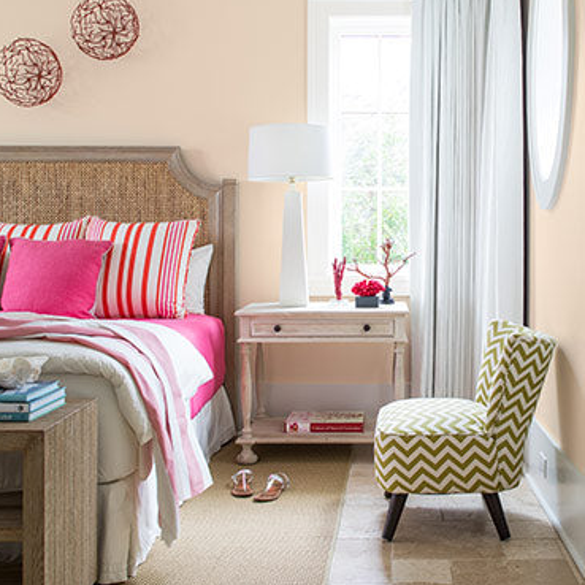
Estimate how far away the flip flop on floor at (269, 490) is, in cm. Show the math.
Opposite edges: (283, 473), (257, 503)
Physical size: about 15.2 cm
Size in pixels = sqrt((283 - 257)^2 + (503 - 473)^2) = 40 px
Focal length: about 860 px
Depth = focal length * physical size / size in pixels = 860 * 15.2 / 40 = 326.8 cm
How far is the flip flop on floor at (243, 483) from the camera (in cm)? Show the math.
Opposite edges: (242, 468), (242, 498)
Physical size: about 11.6 cm
Size in pixels = 498 - 468 = 30 px
Depth = focal length * physical size / size in pixels = 860 * 11.6 / 30 = 332.5 cm
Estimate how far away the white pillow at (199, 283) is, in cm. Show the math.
Opposite edges: (202, 245), (192, 314)
Physical size: about 33.5 cm
Size in pixels = sqrt((202 - 192)^2 + (314 - 245)^2) = 70 px
Depth = focal length * physical size / size in pixels = 860 * 33.5 / 70 = 411.6 cm
